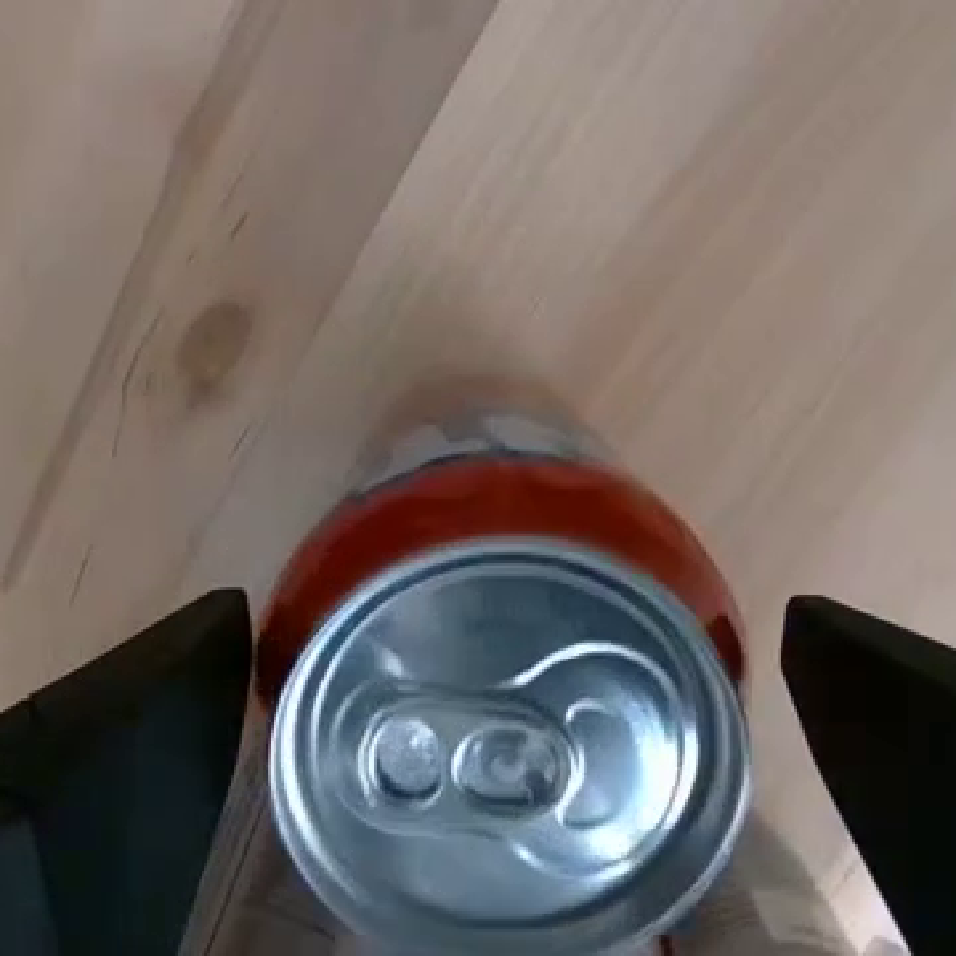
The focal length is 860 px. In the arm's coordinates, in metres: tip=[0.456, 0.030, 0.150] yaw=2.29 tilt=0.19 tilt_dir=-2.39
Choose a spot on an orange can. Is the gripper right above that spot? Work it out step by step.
Orange can: at (505, 744)
Spot straight below the gripper: (539, 623)
Error right in the image ~ -0.005 m
Error up in the image ~ -0.009 m
Image right, in the arm's axes = (cos(yaw), sin(yaw)) = (cos(2.29), sin(2.29)) = (-0.659, 0.752)
Image up, in the arm's axes = (-sin(yaw), cos(yaw)) = (-0.752, -0.659)
Move = error right * image right + error up * image up = -0.005 * (-0.659, 0.752) + (-0.009) * (-0.752, -0.659) = (0.010, 0.002) m
Target = tip + move = (0.456, 0.030) + (0.010, 0.002) = (0.466, 0.032) m
Length of the move = sqrt(0.010**2 + 0.002**2) = 0.010 m
Lined up (within 0.02 m)? 0.010 < 0.02, so yes
